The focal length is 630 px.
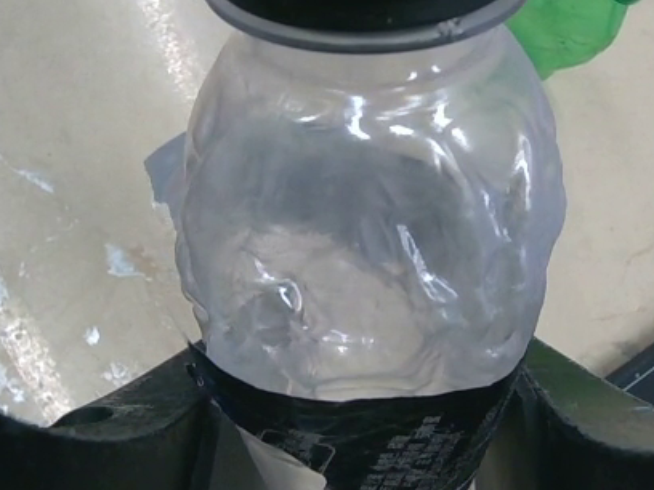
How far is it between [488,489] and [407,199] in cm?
7.3

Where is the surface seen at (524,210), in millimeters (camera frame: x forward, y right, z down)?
(67, 21, -4)

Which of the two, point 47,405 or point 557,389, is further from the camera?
point 47,405

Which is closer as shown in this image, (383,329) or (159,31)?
(383,329)

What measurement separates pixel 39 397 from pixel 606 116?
457mm

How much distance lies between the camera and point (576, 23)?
361 mm

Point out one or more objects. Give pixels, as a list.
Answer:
- small clear plastic bottle (355, 260)

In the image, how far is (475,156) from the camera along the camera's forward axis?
6.2 cm

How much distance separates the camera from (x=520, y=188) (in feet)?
0.215

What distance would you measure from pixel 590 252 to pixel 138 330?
1.108ft

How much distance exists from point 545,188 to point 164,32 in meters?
0.399

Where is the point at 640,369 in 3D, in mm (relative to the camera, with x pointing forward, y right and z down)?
(465, 240, 95)

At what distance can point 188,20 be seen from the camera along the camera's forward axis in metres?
0.424

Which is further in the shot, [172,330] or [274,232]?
[172,330]

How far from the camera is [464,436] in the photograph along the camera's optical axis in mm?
81

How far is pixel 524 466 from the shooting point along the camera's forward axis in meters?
0.085

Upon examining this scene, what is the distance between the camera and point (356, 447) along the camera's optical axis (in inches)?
3.03

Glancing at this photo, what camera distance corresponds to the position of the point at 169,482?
0.063m
